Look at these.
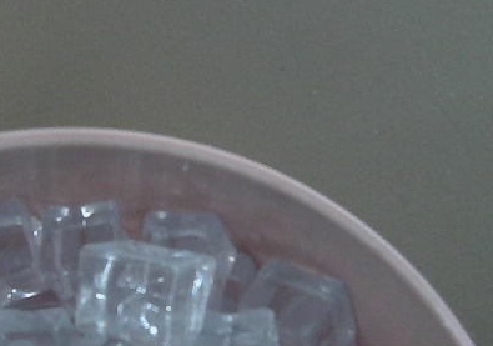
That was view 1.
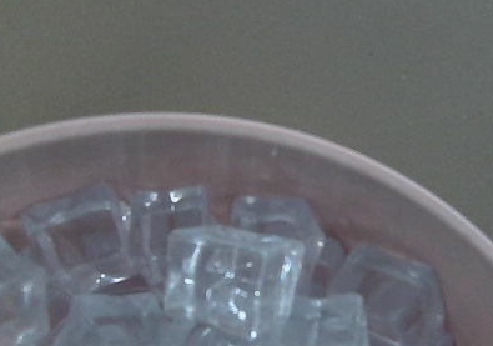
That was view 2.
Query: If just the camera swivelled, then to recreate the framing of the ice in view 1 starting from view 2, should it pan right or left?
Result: Right.
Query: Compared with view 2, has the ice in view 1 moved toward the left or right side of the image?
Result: Left.
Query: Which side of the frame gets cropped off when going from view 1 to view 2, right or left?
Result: Right.
